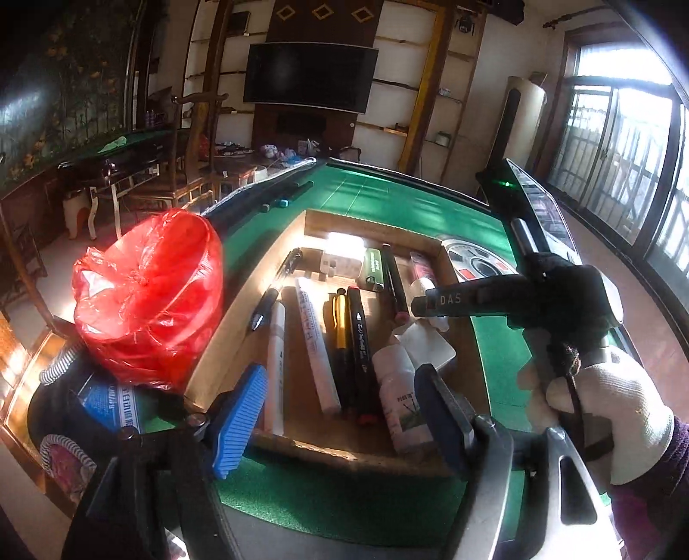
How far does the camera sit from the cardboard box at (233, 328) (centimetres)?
~19.6cm.
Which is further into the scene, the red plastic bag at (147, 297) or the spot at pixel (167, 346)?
The red plastic bag at (147, 297).
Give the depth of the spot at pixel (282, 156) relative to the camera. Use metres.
~2.254m.
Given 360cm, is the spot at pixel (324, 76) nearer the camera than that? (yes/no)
Yes.
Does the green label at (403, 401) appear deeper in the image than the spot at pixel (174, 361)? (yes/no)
Yes.
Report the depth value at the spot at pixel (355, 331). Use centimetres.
~22.5cm.
